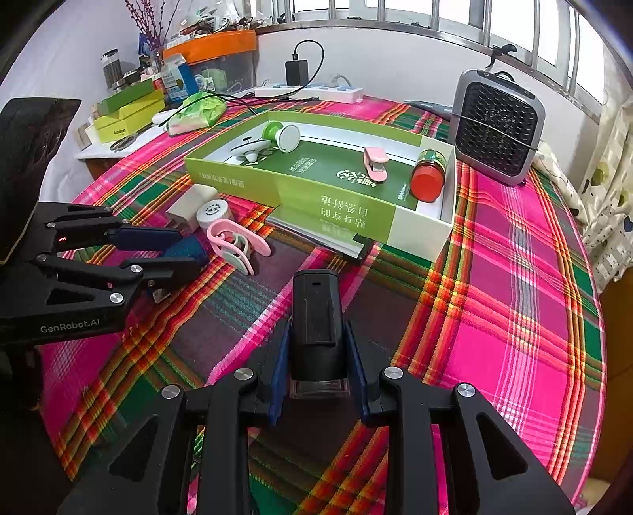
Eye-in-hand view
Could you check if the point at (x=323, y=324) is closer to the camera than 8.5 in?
yes

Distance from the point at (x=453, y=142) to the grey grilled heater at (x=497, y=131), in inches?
2.5 in

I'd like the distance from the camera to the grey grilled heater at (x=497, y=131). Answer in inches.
7.3 in

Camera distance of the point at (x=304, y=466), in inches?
3.3 in

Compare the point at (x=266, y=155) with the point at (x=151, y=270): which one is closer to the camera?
the point at (x=151, y=270)

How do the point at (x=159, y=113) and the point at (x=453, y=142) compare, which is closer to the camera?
the point at (x=453, y=142)

